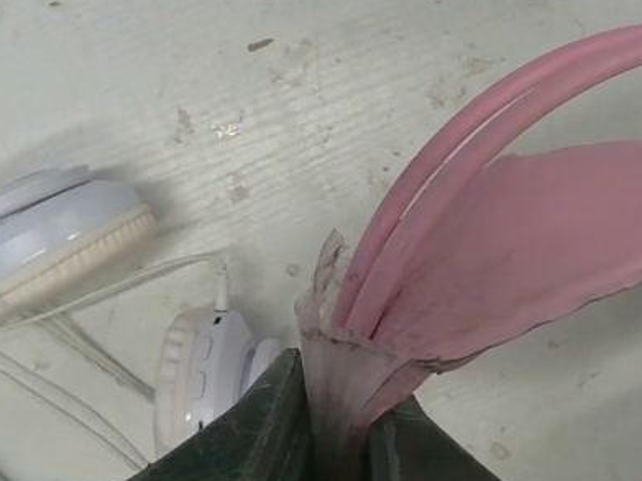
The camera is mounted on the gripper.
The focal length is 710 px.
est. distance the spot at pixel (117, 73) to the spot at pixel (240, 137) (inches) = 2.6
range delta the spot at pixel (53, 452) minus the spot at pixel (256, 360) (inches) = 2.4
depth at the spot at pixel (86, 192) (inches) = 11.9
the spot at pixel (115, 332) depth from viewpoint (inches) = 14.3
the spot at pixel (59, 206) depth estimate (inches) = 11.5
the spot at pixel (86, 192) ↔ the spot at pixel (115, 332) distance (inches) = 3.6
